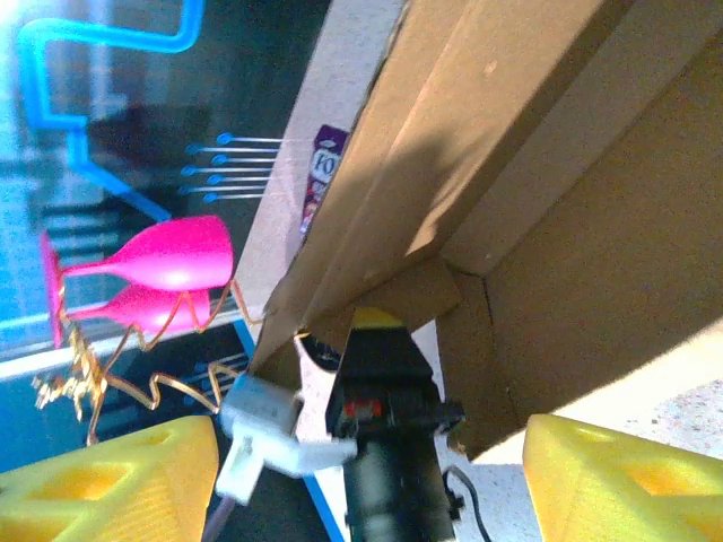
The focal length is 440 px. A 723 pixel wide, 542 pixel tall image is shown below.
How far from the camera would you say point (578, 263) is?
0.891 ft

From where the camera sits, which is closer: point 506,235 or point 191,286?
point 506,235

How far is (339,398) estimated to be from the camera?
0.251 m

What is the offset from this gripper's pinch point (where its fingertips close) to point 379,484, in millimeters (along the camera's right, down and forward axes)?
(7, 76, 140)

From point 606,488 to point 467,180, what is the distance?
9.26 inches

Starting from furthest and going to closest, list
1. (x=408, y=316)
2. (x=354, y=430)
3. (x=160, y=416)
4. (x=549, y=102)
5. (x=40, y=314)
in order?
(x=160, y=416), (x=40, y=314), (x=408, y=316), (x=549, y=102), (x=354, y=430)

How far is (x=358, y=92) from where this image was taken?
0.488 meters

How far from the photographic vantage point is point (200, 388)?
0.825 meters

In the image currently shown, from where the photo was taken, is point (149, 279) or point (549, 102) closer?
point (549, 102)

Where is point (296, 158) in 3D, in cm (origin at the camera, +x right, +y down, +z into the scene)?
(-9.2, -16.2, 61.0)

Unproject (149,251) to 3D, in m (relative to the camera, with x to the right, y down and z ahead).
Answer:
(-0.220, -0.025, 0.454)

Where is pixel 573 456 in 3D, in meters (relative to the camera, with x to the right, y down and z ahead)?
(0.035, 0.030, 0.073)

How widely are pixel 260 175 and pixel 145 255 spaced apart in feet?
0.869

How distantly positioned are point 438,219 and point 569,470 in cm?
24.1

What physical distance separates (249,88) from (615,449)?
1.847ft

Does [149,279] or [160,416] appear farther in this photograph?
[160,416]

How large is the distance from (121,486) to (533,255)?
0.311 metres

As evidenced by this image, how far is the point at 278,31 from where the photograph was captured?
19.48 inches

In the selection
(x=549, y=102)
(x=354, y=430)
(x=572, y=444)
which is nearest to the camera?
(x=572, y=444)

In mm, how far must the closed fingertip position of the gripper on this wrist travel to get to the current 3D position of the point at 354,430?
154

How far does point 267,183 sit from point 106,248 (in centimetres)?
25.3

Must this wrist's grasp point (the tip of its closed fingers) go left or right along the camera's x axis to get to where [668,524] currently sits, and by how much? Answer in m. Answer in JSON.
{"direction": "right", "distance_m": 0.036}

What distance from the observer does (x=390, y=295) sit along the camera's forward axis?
33.4 cm

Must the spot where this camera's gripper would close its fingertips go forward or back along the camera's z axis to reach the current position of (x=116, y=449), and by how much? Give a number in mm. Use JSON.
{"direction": "back", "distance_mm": 18}

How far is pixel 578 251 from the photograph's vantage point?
276mm

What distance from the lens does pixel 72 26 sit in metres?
0.400

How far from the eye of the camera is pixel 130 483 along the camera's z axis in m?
0.065
